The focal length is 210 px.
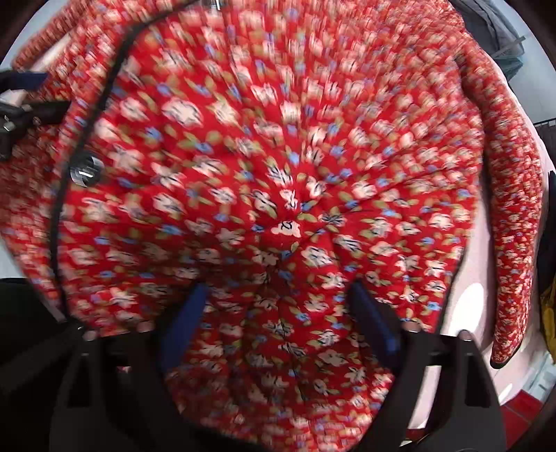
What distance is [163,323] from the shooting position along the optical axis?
69 millimetres

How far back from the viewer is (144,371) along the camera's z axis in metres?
0.04
